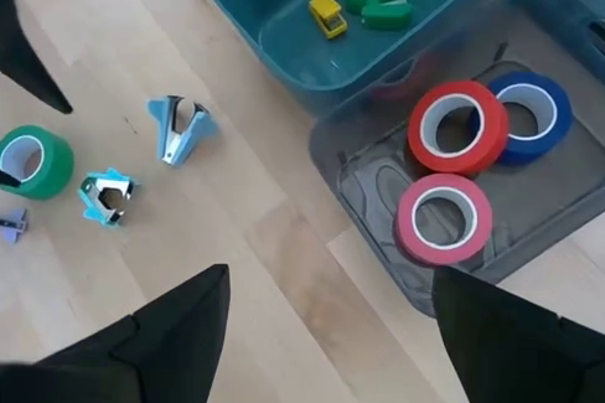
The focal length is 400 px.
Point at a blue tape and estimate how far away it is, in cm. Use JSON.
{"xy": [531, 109], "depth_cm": 29.3}
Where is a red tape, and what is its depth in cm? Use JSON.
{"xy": [456, 124], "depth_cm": 30.2}
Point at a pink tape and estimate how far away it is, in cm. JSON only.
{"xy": [445, 216], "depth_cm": 29.8}
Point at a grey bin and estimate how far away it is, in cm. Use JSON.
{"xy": [578, 196], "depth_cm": 28.3}
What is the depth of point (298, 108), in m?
0.336
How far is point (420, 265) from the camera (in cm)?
29.1
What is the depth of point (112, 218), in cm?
32.5
